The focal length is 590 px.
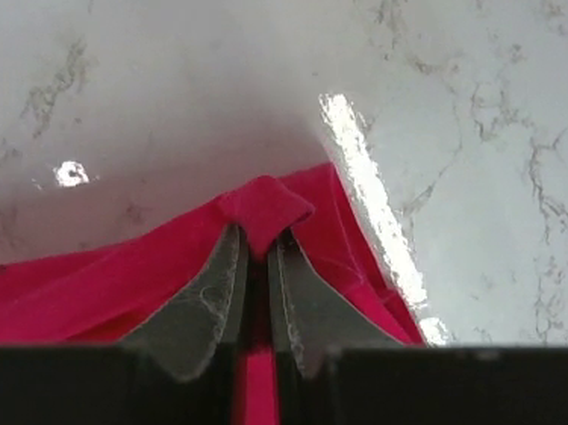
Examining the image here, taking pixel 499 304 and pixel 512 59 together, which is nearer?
pixel 512 59

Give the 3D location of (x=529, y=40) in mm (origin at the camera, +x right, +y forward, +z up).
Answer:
(89, 212, 63)

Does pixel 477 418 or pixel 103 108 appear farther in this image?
pixel 103 108

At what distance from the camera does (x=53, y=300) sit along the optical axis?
17.9 cm

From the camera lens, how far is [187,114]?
0.22 metres

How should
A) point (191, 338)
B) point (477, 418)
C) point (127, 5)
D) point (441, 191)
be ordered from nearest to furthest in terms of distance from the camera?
point (477, 418), point (191, 338), point (127, 5), point (441, 191)

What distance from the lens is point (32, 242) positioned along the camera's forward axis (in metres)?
0.23

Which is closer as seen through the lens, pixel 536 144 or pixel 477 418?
pixel 477 418

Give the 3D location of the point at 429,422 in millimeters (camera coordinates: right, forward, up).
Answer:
(8, 33, -11)

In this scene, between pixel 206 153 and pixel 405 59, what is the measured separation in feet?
0.27

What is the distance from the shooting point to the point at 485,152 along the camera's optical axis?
223 millimetres

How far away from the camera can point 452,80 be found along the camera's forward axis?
216 millimetres

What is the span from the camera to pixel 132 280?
0.18 m

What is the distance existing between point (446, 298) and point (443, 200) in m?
0.04

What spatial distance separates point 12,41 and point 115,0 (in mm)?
41

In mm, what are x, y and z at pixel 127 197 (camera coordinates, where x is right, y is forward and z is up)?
(-60, 225, 6)

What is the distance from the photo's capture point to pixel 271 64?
0.21 m

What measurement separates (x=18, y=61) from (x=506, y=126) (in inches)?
7.19

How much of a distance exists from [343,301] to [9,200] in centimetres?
17.3

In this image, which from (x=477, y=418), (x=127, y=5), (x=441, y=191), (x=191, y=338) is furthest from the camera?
(x=441, y=191)

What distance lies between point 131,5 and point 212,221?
0.09 meters

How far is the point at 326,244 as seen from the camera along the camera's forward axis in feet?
0.71

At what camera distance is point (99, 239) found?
0.23 m
